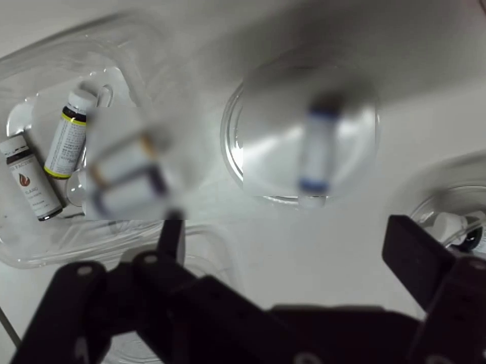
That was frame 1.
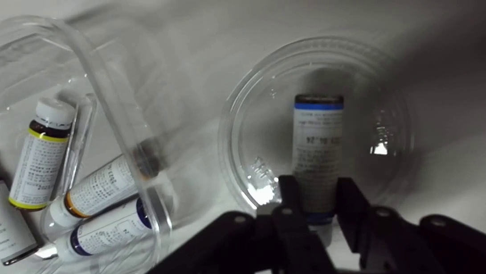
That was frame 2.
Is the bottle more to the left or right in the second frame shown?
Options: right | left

left

